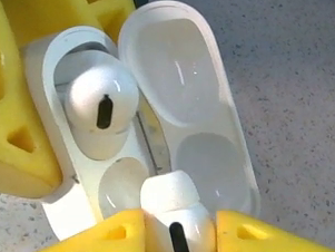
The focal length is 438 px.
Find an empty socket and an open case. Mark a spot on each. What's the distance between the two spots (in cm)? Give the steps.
Empty socket: at (122, 192), depth ≈ 9.5 cm
Open case: at (187, 78), depth ≈ 9.8 cm
Offset across the image ≈ 2.9 cm
Depth offset = 9.8 − 9.5 = 0.3 cm
Distance = √(offset across the image² + depth offset²) = √(2.9² + 0.3²) = 2.9 cm
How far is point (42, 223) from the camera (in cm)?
27.0
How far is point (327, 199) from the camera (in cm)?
35.4
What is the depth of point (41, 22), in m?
0.113
